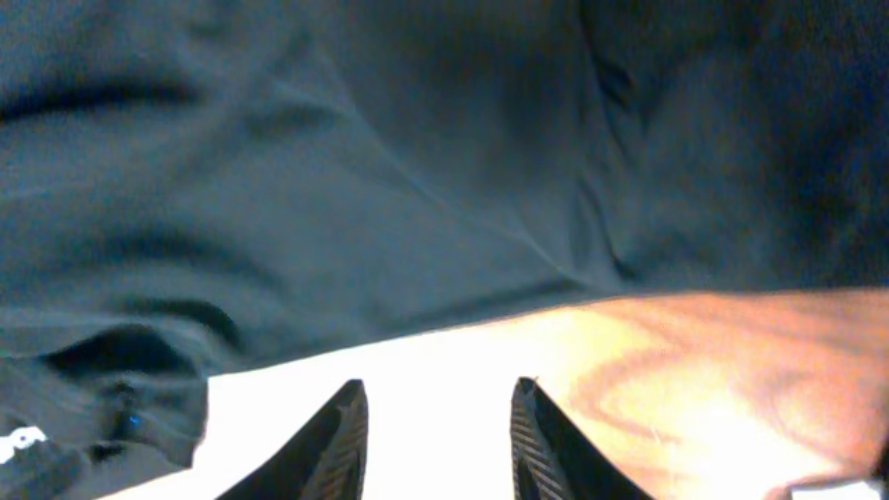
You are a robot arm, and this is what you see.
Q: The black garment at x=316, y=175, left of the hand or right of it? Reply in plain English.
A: Relative to my fingers, the black garment at x=316, y=175 is on my left.
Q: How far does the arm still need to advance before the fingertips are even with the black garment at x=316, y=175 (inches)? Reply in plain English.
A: Looking down the gripper's axis, the fingertips are behind the black garment at x=316, y=175 by 4.1 in.
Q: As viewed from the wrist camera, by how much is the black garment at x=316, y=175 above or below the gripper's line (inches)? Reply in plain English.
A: The gripper-frame vertical offset from the gripper line to the black garment at x=316, y=175 comes out to 0.9 in up.
